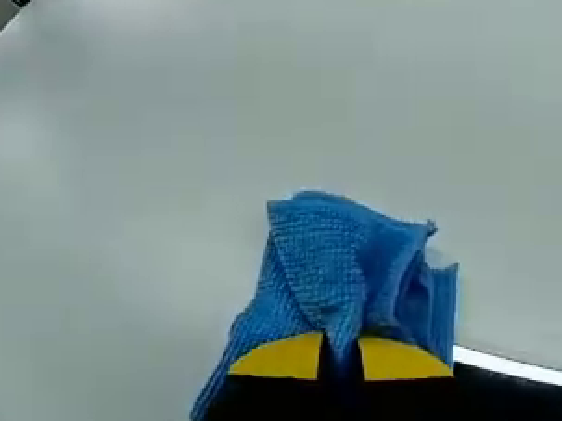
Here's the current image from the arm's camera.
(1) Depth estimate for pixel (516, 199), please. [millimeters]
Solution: Pixel (516, 199) sits about 147 millimeters away.
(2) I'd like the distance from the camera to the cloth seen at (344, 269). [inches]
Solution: Its depth is about 4.5 inches.
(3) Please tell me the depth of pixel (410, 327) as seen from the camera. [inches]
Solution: Close to 4.4 inches.
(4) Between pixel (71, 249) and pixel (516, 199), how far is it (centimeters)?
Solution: I'd say 22.8 centimeters.
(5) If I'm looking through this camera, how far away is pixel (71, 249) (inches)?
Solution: It's roughly 7.8 inches from the lens.
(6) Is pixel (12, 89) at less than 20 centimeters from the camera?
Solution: no
